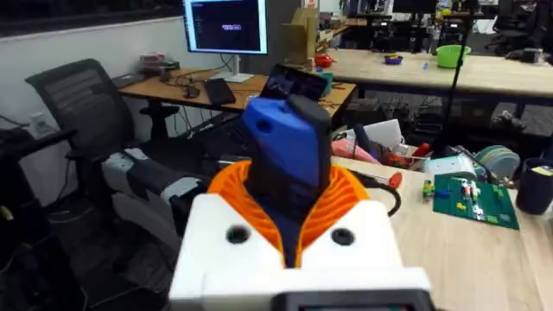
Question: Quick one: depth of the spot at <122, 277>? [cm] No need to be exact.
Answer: I'd say 161 centimeters.

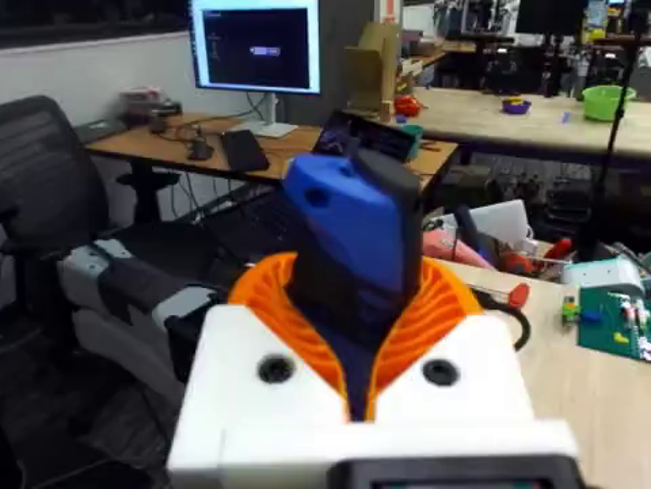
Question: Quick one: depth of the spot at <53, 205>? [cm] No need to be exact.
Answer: I'd say 169 centimeters.

